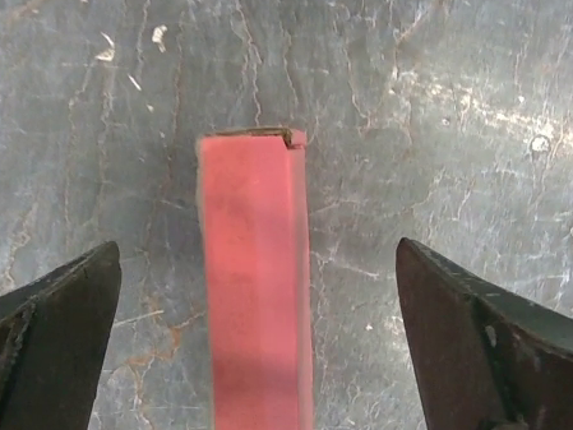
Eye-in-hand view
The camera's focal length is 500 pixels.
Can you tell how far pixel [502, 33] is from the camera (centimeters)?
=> About 20.0 cm.
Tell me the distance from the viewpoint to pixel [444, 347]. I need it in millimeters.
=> About 113 mm.
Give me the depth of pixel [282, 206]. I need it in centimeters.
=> About 13.2 cm.
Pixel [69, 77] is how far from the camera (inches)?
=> About 8.5 in.
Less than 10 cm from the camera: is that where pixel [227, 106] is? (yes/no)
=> No.
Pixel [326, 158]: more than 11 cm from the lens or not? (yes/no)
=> Yes.
